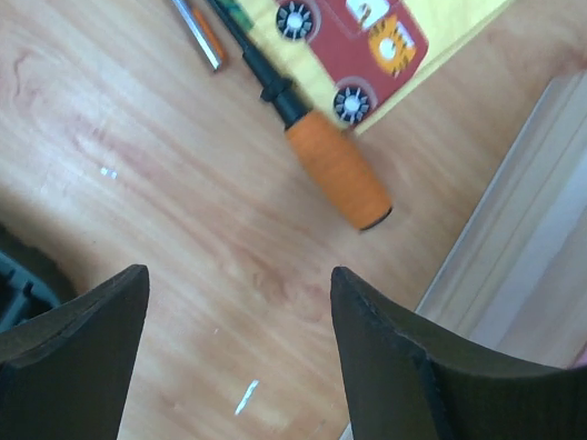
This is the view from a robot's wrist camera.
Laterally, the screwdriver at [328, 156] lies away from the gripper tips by 4.1 cm right.
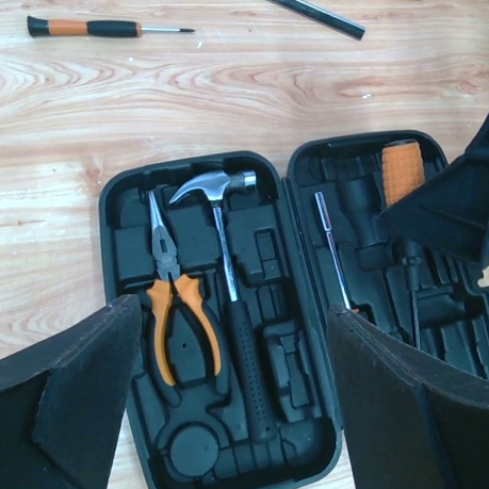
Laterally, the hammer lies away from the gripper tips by 1.9 cm left.
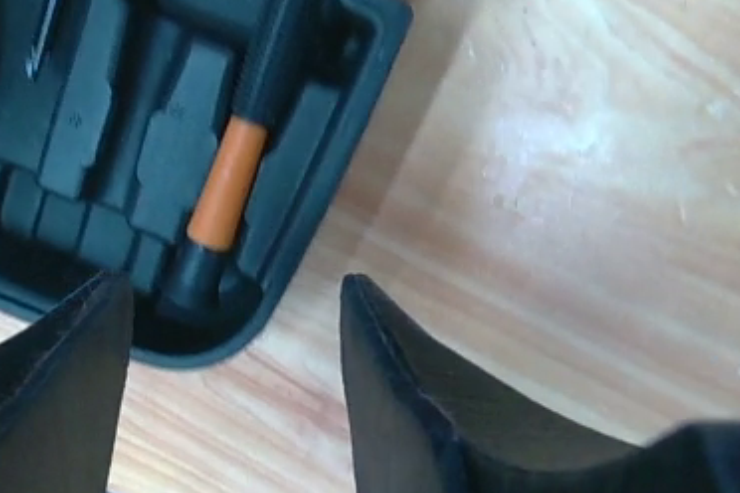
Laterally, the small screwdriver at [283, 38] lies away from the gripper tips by 1.0 cm right.
